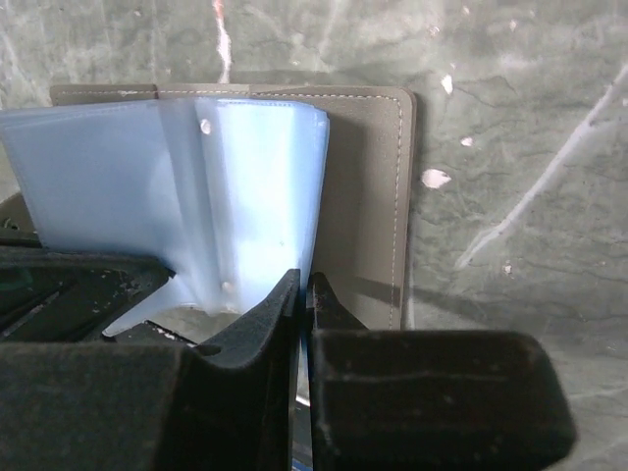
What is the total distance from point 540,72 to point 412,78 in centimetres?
3.4

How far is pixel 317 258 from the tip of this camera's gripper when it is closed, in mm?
11

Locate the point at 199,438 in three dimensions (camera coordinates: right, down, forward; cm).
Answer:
(-1.2, 2.0, 3.7)

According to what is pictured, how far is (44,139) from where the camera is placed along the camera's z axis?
0.14 metres

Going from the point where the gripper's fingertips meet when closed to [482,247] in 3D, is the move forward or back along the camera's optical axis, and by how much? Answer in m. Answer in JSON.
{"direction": "back", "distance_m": 0.023}

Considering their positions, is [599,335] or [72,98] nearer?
[599,335]

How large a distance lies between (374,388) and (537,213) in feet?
0.34

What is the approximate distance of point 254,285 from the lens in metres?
0.18

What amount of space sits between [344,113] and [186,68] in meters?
0.07

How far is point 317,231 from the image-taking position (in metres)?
0.15

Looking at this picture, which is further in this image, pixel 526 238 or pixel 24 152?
pixel 24 152

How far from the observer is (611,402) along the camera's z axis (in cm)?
12.7

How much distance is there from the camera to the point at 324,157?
13.1 cm

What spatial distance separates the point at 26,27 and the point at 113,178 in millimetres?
110

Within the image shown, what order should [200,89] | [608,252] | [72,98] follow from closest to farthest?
[608,252] → [200,89] → [72,98]

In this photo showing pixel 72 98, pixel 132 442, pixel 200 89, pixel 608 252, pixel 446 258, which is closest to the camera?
pixel 132 442

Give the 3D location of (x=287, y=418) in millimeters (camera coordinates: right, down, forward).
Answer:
(-7, 40, 84)

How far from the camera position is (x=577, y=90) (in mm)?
97

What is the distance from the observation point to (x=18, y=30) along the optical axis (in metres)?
0.20

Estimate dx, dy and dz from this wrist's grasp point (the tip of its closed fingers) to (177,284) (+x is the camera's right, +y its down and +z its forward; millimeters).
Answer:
(-66, 8, 34)

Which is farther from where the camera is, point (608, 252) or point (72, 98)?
point (72, 98)

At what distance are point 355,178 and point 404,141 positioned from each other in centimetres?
2.2

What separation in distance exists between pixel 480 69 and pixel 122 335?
0.29m

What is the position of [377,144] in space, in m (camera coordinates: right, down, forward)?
(0.019, -0.029, 0.129)

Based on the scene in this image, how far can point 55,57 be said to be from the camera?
19.4 cm

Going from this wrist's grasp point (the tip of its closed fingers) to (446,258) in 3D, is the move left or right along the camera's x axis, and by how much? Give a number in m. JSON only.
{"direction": "right", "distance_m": 0.047}

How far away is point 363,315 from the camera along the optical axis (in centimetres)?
16.2
